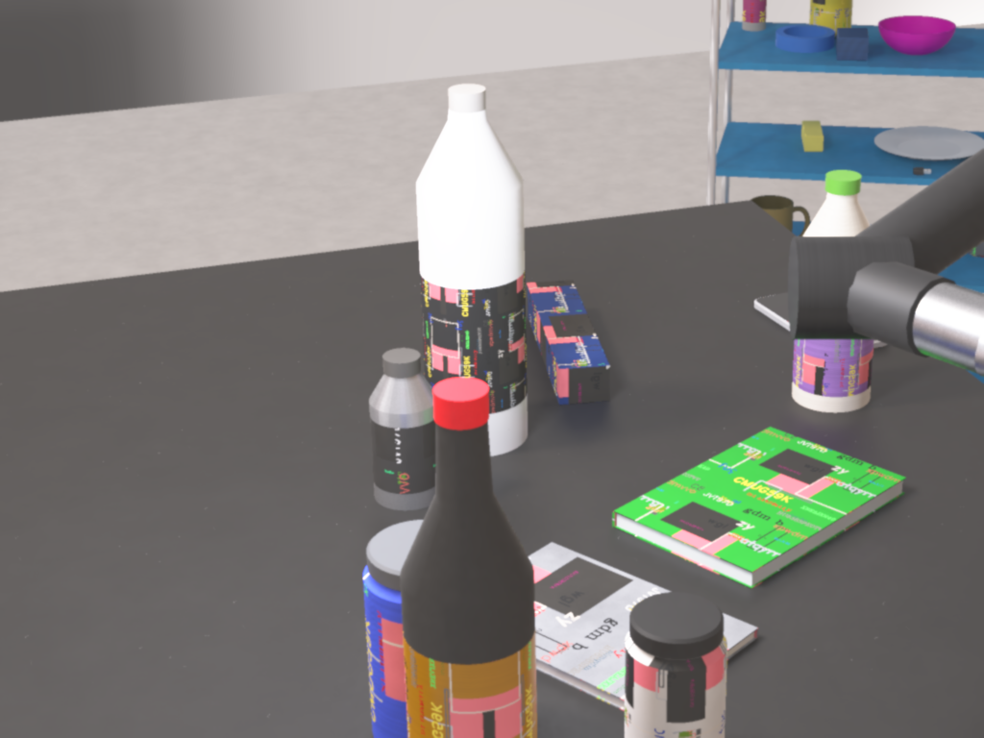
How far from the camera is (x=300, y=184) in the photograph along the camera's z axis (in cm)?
499.8

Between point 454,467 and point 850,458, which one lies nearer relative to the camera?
point 454,467

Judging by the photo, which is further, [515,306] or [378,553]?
[515,306]

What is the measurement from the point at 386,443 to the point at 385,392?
0.137 feet

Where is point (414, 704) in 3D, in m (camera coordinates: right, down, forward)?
(-0.044, 0.192, 1.054)

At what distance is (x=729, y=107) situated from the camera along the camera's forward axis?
3.440m

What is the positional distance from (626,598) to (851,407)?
39.0 centimetres

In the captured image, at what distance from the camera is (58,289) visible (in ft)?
6.393

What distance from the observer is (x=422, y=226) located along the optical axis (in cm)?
151.5

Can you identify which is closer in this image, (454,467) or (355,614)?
(454,467)

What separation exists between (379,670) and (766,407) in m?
0.598

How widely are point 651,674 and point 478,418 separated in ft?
0.760

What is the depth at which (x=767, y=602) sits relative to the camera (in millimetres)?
1353

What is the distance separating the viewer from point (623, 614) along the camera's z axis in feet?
4.351

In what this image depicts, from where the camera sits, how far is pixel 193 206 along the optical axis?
4.855 m

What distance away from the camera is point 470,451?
99.4 cm

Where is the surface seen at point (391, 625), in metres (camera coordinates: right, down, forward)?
(-0.062, 0.159, 1.143)
